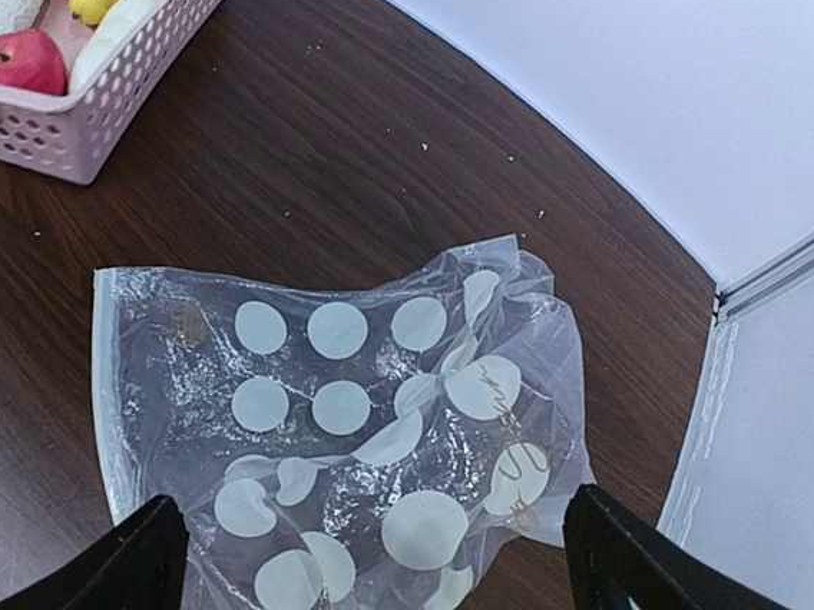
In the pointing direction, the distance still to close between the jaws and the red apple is 8.0 inches.
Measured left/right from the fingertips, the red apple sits 8.7 inches to the left.
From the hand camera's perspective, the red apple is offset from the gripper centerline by 4.4 inches up.
